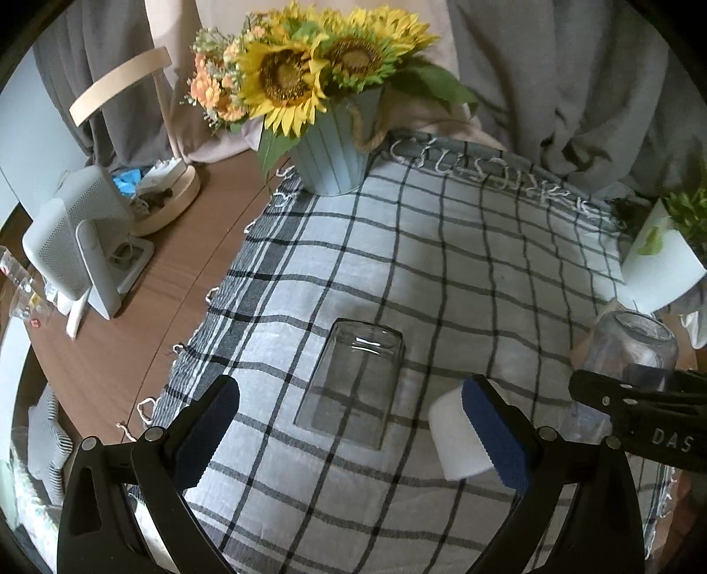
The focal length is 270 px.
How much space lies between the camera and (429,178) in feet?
1.284

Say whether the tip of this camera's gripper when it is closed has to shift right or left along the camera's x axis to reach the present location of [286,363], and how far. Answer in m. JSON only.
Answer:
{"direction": "left", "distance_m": 0.061}

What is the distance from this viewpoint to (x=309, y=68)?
151 millimetres

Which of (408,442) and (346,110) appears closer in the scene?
(408,442)

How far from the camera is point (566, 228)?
332 mm

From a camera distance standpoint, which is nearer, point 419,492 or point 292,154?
point 419,492

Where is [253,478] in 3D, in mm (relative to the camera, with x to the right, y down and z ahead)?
(-86, 160, 194)

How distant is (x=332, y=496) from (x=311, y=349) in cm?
13.9

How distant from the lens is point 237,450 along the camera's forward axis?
207 millimetres

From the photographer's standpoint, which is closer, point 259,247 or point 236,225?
point 259,247

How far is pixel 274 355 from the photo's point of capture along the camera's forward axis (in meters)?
0.254

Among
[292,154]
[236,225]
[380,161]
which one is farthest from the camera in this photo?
[380,161]

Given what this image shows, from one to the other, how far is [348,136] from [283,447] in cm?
33.6

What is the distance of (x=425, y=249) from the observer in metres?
0.314

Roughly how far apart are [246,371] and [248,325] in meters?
0.051

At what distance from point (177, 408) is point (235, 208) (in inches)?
11.93

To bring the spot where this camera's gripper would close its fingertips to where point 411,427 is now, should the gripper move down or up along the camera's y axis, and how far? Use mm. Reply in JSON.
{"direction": "down", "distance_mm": 76}

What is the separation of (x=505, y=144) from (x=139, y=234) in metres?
0.670

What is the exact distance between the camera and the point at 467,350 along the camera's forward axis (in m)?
0.247

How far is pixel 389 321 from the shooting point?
0.268 m

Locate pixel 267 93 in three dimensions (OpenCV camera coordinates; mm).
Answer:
(-74, -186, 184)

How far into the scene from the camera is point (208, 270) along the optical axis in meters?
0.322

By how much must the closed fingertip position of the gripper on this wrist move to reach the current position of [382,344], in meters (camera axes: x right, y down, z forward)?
(0.025, 0.000, 0.077)

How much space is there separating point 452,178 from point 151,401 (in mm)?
526

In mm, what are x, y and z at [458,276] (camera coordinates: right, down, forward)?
(123, -27, 293)

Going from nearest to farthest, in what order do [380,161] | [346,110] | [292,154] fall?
[346,110] → [292,154] → [380,161]

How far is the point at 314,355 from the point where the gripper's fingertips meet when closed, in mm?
128
